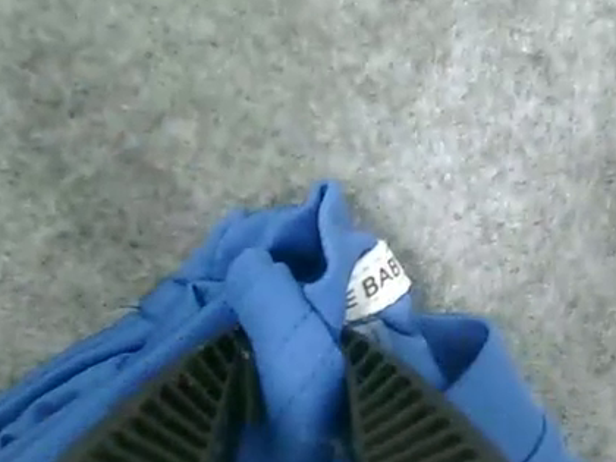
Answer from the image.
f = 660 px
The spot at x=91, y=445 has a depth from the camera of four inches.
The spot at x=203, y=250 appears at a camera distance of five inches.
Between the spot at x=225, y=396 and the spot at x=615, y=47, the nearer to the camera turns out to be the spot at x=225, y=396.
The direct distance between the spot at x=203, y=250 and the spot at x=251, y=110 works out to one inch.
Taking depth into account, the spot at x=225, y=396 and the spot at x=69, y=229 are two inches apart.
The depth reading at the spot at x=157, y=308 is five inches.
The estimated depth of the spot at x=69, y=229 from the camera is five inches.
